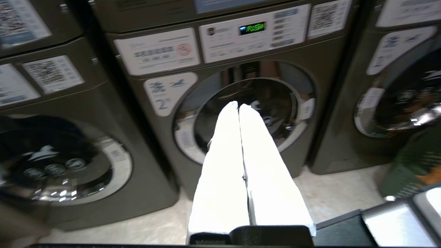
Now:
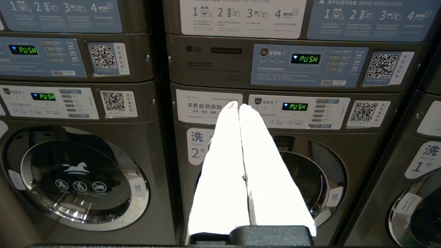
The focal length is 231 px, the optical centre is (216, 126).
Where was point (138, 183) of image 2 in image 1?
[114, 149]
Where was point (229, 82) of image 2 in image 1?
[173, 16]
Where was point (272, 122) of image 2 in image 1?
[232, 52]
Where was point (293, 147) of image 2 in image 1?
[259, 71]
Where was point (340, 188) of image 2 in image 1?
[311, 99]
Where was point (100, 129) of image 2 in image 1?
[47, 108]
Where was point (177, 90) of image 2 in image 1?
[116, 41]
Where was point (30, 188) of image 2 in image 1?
[3, 184]
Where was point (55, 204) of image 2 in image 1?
[38, 190]
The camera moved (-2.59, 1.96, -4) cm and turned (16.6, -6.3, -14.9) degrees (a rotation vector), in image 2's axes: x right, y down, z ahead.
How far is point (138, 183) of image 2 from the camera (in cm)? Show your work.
Match in image 1: (114, 149)
Lens distortion: small
With the camera's turn undone = (114, 149) rotated by (-16.6, 6.3, 14.9) degrees = (127, 192)
Disparity in x = 127 - 138 = -11 px
Pixels from centre = 127 - 216 = -89 px
Depth = (focal length × move right - pixels from centre × move ahead) / disparity = (231 × (-2.59) - (-89) × (-4)) / (-11) = (-598.29 - 356) / (-11) = -954.29 / (-11) = 86.8 cm
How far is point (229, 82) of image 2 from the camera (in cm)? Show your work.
Match in image 1: (173, 16)
Lens distortion: small
With the camera's turn undone = (173, 16) rotated by (-16.6, 6.3, 14.9) degrees = (220, 87)
Disparity in x = 220 - 229 = -9 px, too small to triangulate
Depth by eye ≈ 62.6 cm
